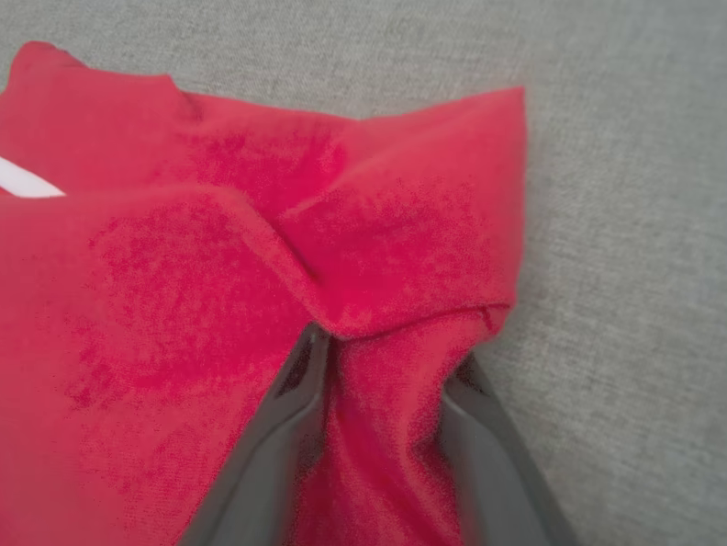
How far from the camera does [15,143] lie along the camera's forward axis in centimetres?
14.4

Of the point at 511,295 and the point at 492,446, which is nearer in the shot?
the point at 492,446

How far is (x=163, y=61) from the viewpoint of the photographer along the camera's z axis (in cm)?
16.1

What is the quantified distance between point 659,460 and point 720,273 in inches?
1.41

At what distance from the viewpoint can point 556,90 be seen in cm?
10.3

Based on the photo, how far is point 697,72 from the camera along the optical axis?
9.2 cm

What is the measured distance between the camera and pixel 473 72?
112 mm

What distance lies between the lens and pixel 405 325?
3.39 inches

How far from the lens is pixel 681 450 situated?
0.078m

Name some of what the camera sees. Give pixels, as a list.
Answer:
- garment (106, 335)

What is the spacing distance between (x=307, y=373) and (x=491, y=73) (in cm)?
8.4

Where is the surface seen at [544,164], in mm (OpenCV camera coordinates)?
(40, -24, 99)

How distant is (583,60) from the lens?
4.02 inches

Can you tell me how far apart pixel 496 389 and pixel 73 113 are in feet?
0.463

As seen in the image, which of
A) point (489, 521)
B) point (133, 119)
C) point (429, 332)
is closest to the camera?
point (489, 521)

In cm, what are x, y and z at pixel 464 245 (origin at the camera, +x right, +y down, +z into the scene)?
(1.8, -0.5, 8.0)

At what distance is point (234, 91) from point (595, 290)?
11.9 centimetres

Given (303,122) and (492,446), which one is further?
(303,122)
